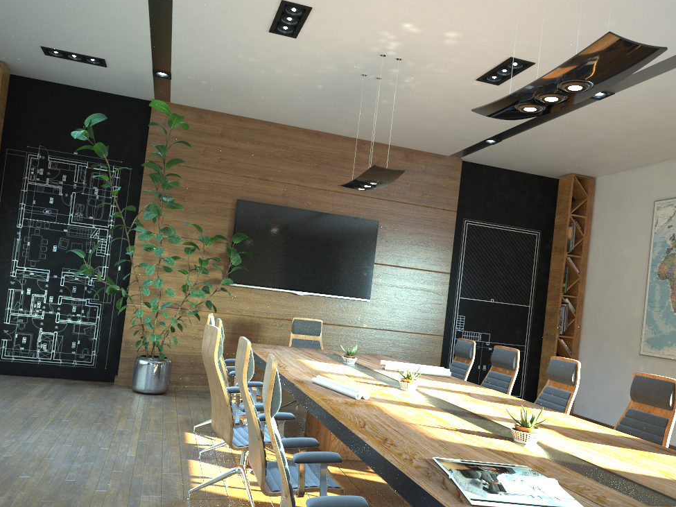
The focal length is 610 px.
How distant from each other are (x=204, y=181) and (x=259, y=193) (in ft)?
2.46

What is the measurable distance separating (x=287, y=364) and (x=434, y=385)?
124cm

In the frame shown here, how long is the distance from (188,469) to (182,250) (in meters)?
4.07

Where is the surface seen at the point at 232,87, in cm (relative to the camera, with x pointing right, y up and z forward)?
(-123, 193, 728)

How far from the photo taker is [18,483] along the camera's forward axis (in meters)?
3.84

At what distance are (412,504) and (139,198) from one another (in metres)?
6.89

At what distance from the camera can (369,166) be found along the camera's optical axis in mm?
8871

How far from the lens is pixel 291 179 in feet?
28.1

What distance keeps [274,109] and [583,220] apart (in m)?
4.99

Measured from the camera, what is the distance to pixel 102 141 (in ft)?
26.3

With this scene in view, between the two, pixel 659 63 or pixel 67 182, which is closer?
pixel 659 63

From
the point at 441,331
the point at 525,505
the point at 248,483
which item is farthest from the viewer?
the point at 441,331

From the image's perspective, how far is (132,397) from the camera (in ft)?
23.1

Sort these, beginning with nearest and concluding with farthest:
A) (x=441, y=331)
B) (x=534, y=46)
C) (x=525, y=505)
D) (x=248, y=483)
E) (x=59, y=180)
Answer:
(x=525, y=505) < (x=248, y=483) < (x=534, y=46) < (x=59, y=180) < (x=441, y=331)

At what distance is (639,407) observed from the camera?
4183mm

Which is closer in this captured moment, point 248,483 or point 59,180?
point 248,483

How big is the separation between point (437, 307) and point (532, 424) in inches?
240

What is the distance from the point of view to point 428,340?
354 inches

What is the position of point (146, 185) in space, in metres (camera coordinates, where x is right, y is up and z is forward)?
(-2.48, 0.88, 8.04)

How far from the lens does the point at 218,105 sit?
26.3ft

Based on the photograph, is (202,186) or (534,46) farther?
(202,186)

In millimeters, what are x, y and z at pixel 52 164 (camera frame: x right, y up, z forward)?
(-3605, 1126, 7841)

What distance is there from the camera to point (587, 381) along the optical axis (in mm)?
8980
